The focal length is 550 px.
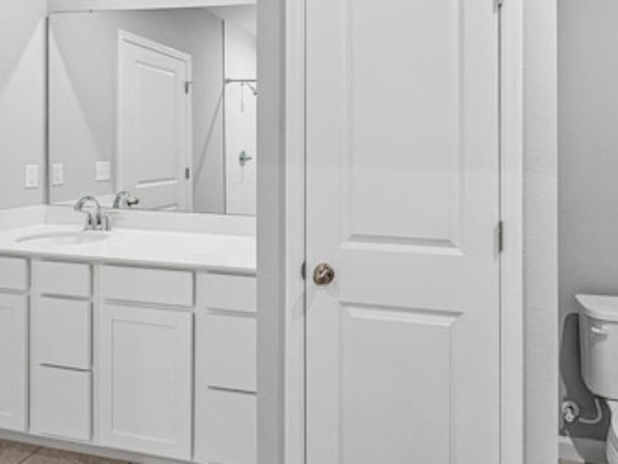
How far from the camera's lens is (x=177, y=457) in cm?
226

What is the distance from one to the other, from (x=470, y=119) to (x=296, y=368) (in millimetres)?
919

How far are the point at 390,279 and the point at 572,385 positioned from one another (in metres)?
1.27

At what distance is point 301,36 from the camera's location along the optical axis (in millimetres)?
1628

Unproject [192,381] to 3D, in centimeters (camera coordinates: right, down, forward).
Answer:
(-43, 54, 220)

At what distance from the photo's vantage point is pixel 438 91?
154 centimetres

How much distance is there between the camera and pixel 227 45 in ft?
8.40

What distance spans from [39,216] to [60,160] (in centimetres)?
31

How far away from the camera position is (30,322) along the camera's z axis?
2391mm

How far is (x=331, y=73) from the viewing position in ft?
5.32

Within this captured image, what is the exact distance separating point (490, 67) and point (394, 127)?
32cm

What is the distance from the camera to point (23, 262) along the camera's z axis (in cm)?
236

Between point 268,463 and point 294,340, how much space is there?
0.42m

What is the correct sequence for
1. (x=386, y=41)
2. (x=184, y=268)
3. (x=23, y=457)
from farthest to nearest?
(x=23, y=457), (x=184, y=268), (x=386, y=41)

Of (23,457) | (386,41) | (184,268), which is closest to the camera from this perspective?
(386,41)

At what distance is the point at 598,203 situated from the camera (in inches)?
89.5

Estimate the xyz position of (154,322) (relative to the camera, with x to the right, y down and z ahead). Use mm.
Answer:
(-577, 327, 2215)

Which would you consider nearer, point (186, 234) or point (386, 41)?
point (386, 41)

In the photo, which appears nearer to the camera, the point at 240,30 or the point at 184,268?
the point at 184,268

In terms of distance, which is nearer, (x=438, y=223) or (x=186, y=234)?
(x=438, y=223)

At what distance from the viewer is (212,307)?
2.13 meters

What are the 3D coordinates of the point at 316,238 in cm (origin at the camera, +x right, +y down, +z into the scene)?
(3, 1, 172)

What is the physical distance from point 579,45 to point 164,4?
1.97 meters
